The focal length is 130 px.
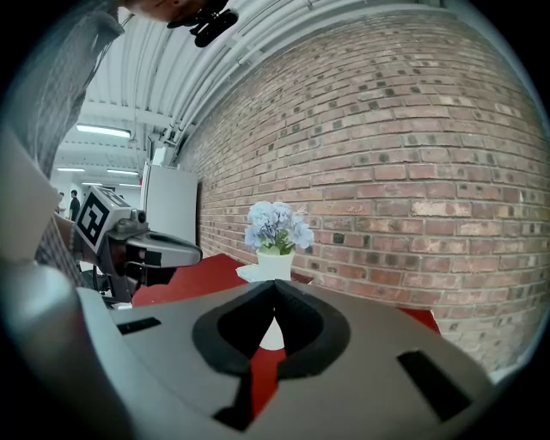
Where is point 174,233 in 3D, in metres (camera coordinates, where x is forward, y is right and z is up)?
(1.089, -0.973, -0.143)

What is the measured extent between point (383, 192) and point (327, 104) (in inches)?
18.04

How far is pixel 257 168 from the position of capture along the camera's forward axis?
0.734 metres

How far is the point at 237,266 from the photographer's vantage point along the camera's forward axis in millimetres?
742

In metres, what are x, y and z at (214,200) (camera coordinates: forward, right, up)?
(1.091, -0.532, 0.161)

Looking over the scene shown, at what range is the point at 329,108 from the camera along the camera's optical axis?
449mm

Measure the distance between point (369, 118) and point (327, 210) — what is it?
40.5cm

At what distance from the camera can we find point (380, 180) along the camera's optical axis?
357 millimetres

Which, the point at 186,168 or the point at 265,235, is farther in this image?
the point at 186,168

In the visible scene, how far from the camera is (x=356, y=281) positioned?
40.4 centimetres

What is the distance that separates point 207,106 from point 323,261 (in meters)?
2.408

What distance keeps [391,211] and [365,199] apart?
0.095 metres

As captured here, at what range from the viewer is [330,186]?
0.475 meters

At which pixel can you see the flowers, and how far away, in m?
(278,226), 0.209 m

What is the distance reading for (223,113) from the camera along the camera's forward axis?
108.1 centimetres

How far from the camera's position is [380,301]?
1.112 ft

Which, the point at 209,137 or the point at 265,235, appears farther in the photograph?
the point at 209,137
